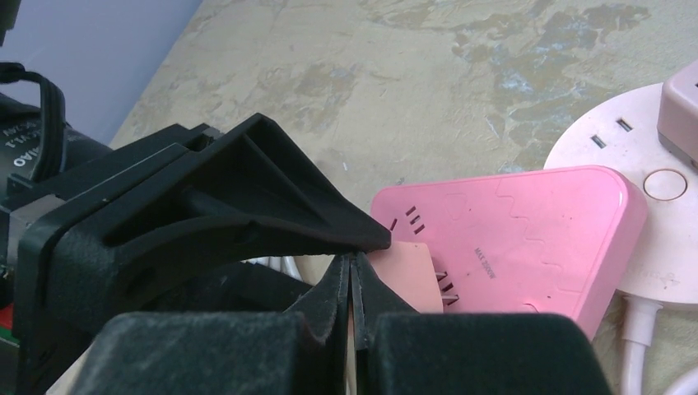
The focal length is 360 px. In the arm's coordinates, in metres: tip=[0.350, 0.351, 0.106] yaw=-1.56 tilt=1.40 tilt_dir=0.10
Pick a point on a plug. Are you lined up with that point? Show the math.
Plug: pixel (677, 123)
Spot straight below the gripper: (351, 265)
Gap right in the image ≈ 0.130 m
Gap up in the image ≈ 0.040 m
Image right, in the arm's axes = (cos(yaw), sin(yaw)) = (cos(-1.56), sin(-1.56)) = (0.011, -1.000)
Image up, in the arm's axes = (-sin(yaw), cos(yaw)) = (1.000, 0.011)
Move = gap right * image right + gap up * image up = 0.130 * (0.011, -1.000) + 0.040 * (1.000, 0.011) = (0.041, -0.130) m
Goal = tip + move = (0.350, 0.351) + (0.041, -0.130) = (0.391, 0.221) m
Length of the move = sqrt(0.041^2 + (-0.130)^2) = 0.136 m
Lined up (within 0.02 m)? 0.136 >= 0.02, so no
